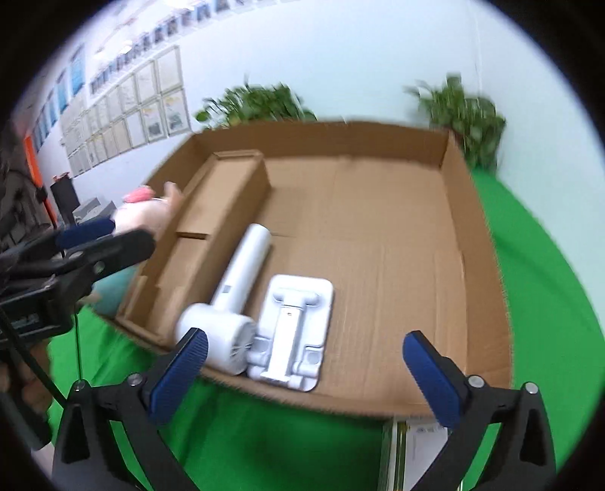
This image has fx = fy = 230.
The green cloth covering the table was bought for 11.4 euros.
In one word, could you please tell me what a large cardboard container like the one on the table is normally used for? Storage
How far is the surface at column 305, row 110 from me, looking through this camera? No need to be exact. 985 millimeters.
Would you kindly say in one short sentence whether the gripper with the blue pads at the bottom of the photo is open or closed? The gripper is open.
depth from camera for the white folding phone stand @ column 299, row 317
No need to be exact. 178 millimeters.
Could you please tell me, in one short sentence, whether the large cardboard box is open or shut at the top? The large cardboard box is open at the top.
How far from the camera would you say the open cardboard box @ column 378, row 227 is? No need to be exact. 247 millimeters.
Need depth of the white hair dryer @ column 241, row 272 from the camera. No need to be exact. 204 millimeters.
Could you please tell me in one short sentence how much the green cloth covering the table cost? The green cloth cost 11.4 euros.
